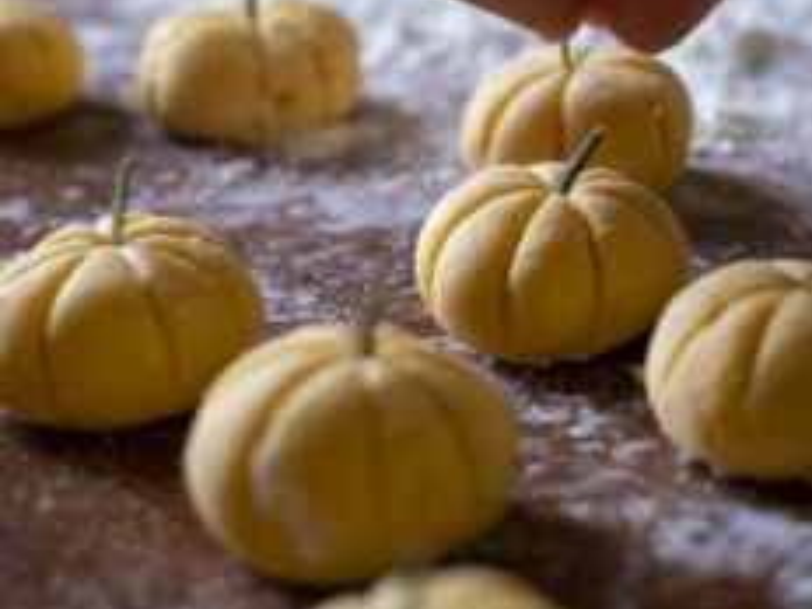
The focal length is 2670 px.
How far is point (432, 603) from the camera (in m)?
0.316
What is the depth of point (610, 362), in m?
0.415
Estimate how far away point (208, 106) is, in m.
0.510
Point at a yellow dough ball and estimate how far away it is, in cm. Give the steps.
Pixel: (348, 453)
Endpoints: (187, 467), (516, 439)
Apparent span = sqrt((516 - 187)^2 + (467 - 439)^2) = 330 px
Actual span: about 4.4 cm
Depth = focal length * actual span / apparent span = 2670 * 4.4 / 330 = 35.6 cm
